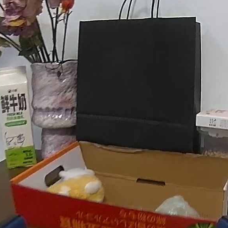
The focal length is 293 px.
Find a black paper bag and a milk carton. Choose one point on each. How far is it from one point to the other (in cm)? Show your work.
Black paper bag: at (139, 85), depth ≈ 55.9 cm
Milk carton: at (15, 123), depth ≈ 63.8 cm
Gap across the image ≈ 28.5 cm
Depth gap = 63.8 − 55.9 = 7.9 cm
Distance = √(gap across the image² + depth gap²) = √(28.5² + 7.9²) = 29.6 cm
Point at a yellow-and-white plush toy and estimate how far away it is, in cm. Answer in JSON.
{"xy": [80, 184], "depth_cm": 45.5}
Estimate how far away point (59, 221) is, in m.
0.407
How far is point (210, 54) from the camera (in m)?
0.596
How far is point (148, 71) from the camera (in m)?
0.543
